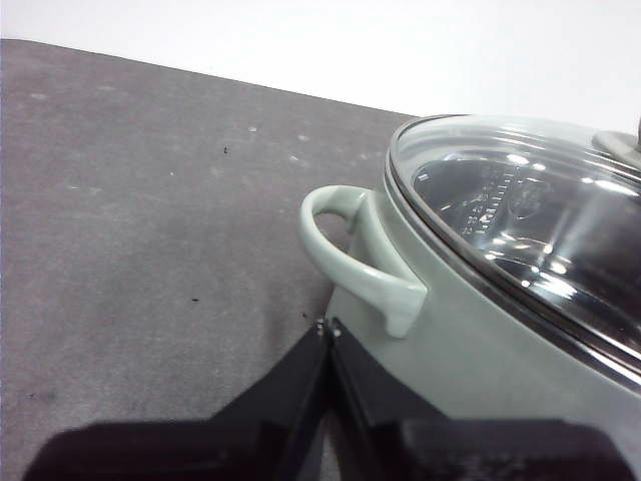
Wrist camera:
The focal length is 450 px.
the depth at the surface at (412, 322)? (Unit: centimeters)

16.2

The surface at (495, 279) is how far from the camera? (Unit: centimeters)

13.9

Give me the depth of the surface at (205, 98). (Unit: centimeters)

62.3

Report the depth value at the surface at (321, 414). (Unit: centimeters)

11.1

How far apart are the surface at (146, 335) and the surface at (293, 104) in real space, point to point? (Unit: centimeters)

50.8

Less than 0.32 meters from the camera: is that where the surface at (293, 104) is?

no

